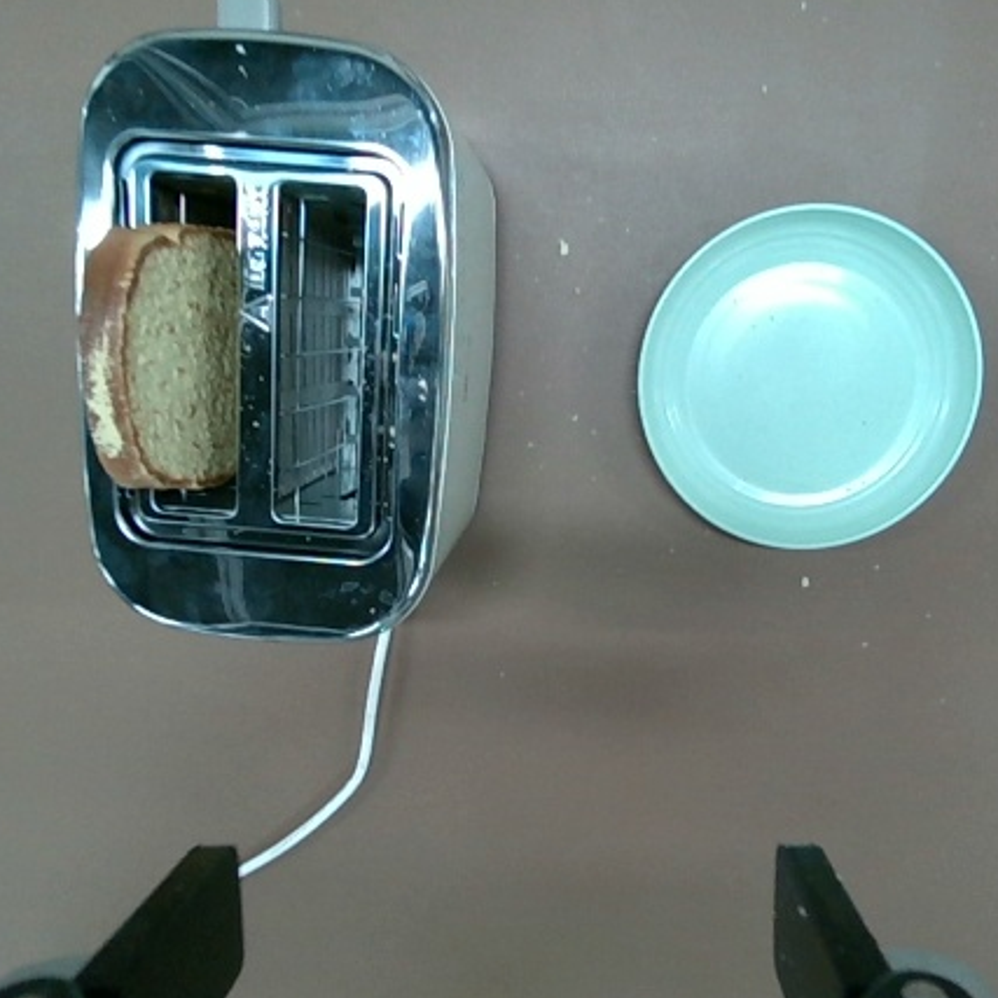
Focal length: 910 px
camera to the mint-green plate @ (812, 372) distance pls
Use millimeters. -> 539 mm
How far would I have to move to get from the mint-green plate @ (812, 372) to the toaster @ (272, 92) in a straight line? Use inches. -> 13.1 in
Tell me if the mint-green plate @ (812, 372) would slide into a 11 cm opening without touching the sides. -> nope
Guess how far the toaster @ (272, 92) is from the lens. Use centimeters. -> 34.6 cm
